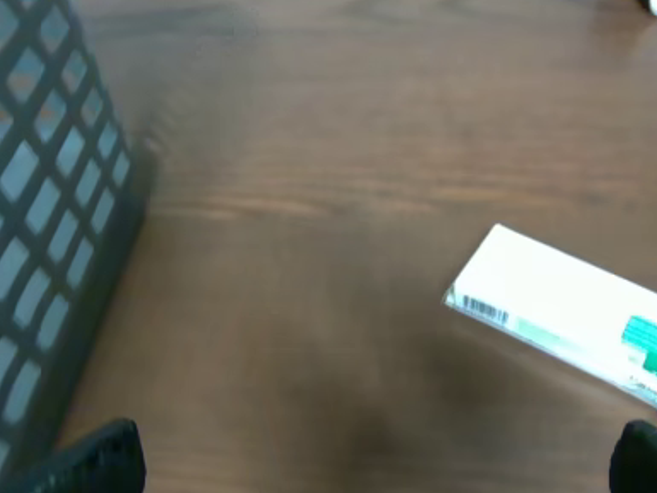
The 3D distance between the spot at pixel (478, 203) and the spot at pixel (250, 181) comes to 0.16 m.
The spot at pixel (536, 219) and the spot at pixel (398, 270) are 0.09 m apart.
From the camera's viewpoint, the farther of the spot at pixel (587, 417) and the spot at pixel (250, 181) is the spot at pixel (250, 181).
The distance between the camera and the spot at pixel (478, 203) comes out to 0.35 m.
From the viewpoint of this photo, the spot at pixel (398, 270) is 0.33 m away.
Comparing the spot at pixel (164, 14) with the spot at pixel (594, 365), the nearer to the camera is the spot at pixel (594, 365).
